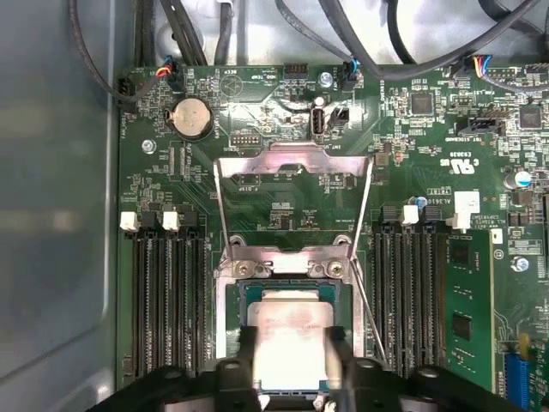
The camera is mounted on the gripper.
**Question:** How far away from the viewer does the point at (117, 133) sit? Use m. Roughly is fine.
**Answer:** 0.18 m

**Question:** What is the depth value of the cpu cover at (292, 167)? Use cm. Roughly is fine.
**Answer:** 18 cm

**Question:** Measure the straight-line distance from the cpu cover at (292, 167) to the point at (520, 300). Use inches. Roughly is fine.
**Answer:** 5 in

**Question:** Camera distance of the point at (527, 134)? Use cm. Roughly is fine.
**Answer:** 18 cm

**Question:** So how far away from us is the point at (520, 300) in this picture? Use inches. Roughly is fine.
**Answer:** 7 in

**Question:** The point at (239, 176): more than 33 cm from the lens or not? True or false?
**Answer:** false

